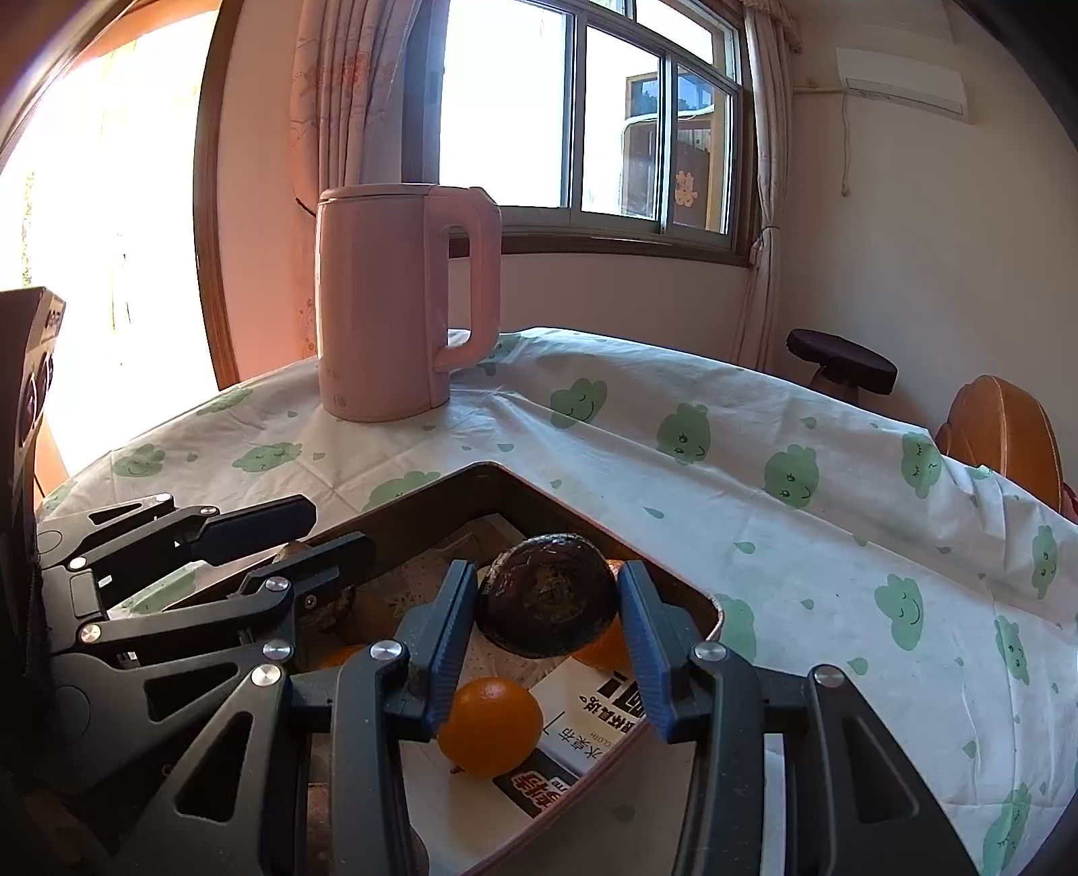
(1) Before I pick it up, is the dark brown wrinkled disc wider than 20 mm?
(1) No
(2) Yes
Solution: 2
